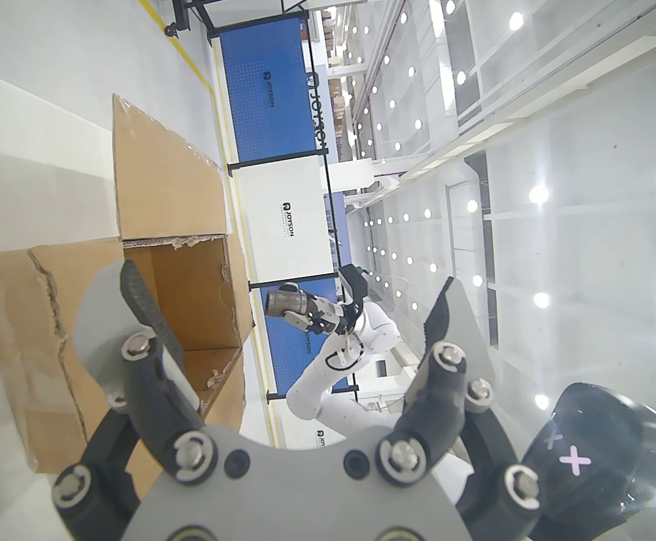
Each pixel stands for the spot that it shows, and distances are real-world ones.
[INFO] d(pixel (413, 174), pixel (260, 419)): 17.9 feet
[INFO] camera range to pixel (529, 41): 12.0 feet
[INFO] pixel (413, 174) camera range: 20.1 feet
[INFO] distance pixel (251, 283) to pixel (535, 151): 14.6 feet
